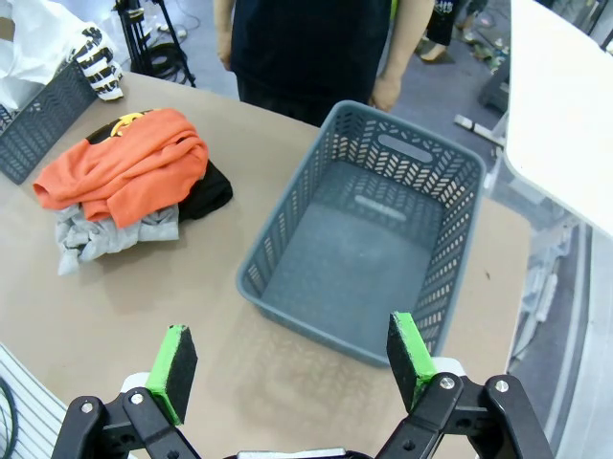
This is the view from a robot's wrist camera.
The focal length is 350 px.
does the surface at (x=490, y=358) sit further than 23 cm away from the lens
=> yep
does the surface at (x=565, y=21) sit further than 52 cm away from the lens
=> yep
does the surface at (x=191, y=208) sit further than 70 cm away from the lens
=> nope
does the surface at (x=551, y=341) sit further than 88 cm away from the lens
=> yep
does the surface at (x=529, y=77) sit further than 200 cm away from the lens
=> nope
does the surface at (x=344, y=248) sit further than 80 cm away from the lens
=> nope
